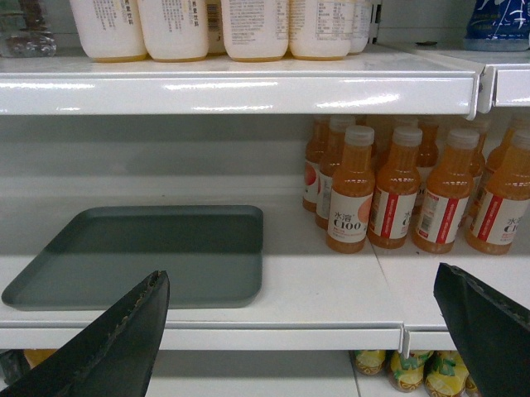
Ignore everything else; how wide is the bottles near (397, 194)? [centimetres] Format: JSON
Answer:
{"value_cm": 6.5}
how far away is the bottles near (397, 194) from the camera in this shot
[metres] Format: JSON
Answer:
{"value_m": 0.492}
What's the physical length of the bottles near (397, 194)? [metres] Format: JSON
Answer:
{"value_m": 0.197}
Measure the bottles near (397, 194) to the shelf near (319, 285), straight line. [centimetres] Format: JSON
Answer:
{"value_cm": 17.9}
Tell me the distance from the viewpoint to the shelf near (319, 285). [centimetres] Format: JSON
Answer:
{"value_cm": 46.6}
